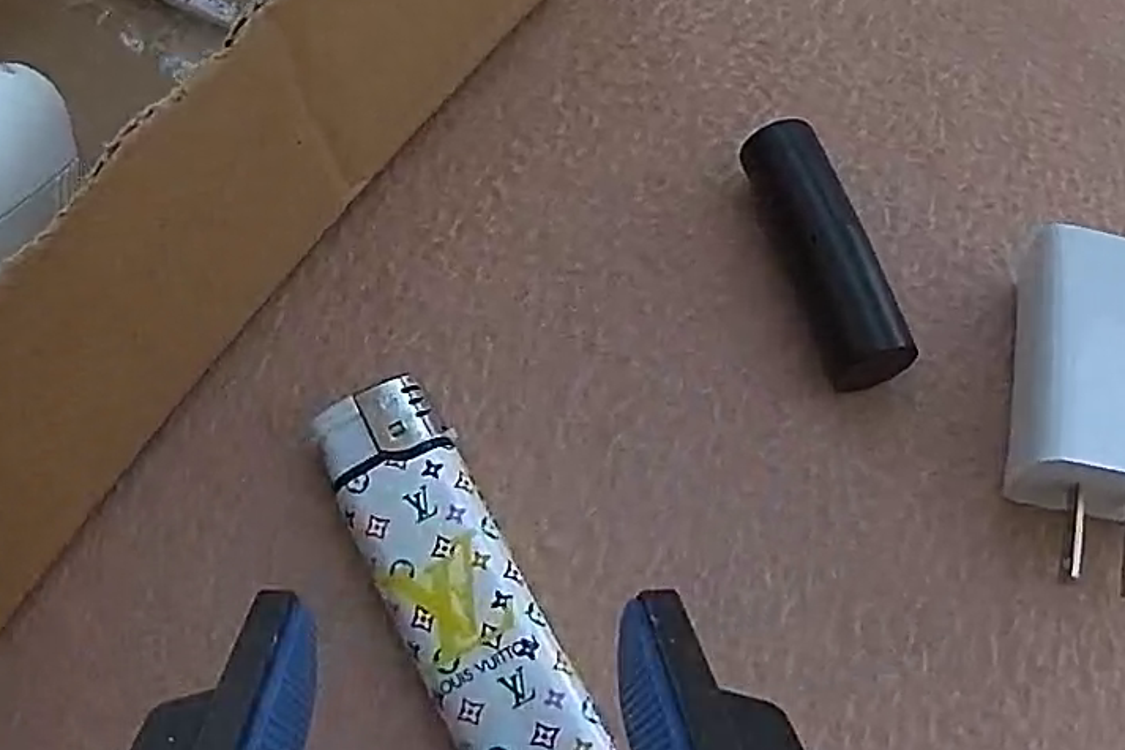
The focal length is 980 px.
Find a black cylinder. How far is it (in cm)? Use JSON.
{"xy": [832, 262], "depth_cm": 16.5}
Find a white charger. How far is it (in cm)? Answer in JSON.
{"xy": [1111, 435], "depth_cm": 13.4}
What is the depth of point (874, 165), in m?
0.19
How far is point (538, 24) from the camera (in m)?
0.22
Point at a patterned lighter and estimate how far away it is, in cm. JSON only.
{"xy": [499, 676], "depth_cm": 15.1}
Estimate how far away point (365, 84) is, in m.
0.18
